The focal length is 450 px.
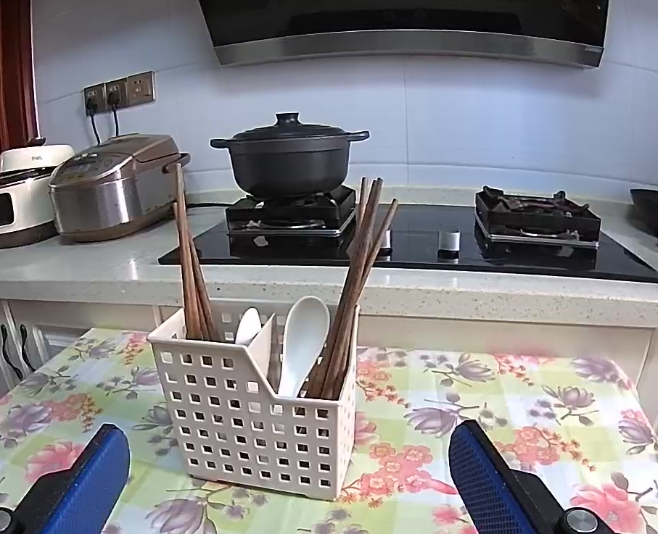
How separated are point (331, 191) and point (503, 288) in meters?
0.409

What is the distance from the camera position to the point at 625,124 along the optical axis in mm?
926

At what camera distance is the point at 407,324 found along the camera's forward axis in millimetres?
571

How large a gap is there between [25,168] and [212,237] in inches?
22.91

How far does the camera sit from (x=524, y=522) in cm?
7.5

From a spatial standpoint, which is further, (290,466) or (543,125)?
(543,125)

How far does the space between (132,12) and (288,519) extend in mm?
1316

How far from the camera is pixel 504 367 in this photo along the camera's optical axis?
53.1 cm

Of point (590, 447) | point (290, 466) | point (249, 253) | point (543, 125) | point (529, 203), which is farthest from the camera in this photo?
point (543, 125)

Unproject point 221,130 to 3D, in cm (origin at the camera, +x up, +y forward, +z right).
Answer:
(37.1, 113.6, -27.9)

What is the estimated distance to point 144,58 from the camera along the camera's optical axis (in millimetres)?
1101

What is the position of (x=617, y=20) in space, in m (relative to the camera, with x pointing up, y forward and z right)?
(0.648, 0.842, 0.746)

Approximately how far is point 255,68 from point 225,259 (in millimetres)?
640

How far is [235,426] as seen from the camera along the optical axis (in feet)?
1.071

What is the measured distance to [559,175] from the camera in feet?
3.312

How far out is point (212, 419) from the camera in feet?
1.080

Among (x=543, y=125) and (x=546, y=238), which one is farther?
(x=543, y=125)

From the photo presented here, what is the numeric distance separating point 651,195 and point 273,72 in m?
0.972

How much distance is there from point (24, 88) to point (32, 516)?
61.67 inches

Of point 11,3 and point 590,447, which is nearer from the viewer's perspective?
point 590,447

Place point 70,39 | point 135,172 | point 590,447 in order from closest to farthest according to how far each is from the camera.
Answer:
1. point 590,447
2. point 135,172
3. point 70,39

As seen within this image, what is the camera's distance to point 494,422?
0.429 meters

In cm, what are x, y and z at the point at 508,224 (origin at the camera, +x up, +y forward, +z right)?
(7.7, 71.9, 30.6)
